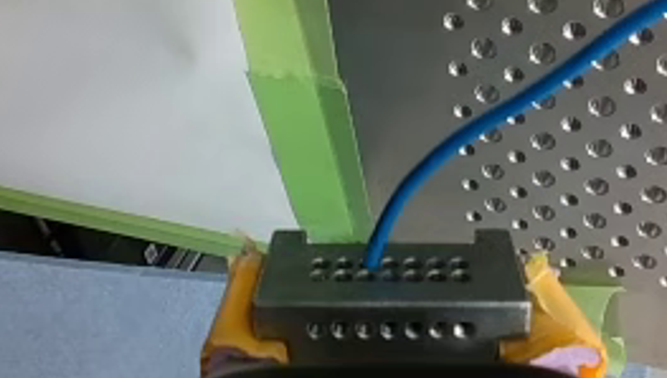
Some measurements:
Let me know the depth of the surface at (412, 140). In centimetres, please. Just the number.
31
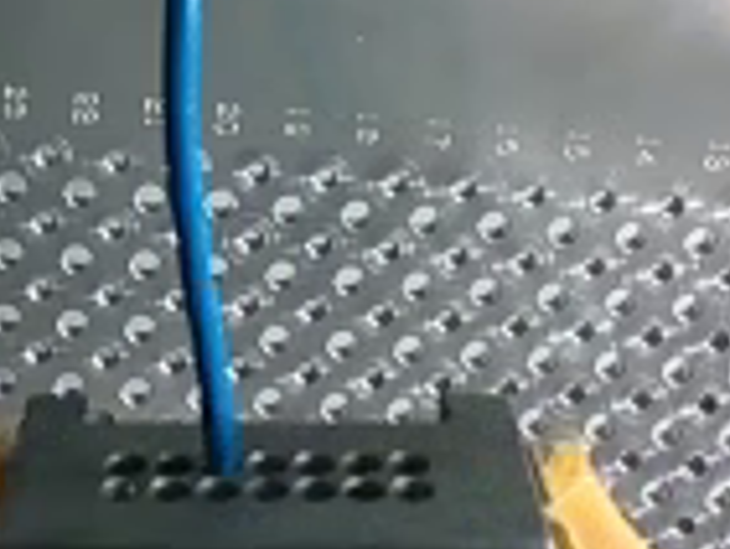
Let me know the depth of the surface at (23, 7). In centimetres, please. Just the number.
42
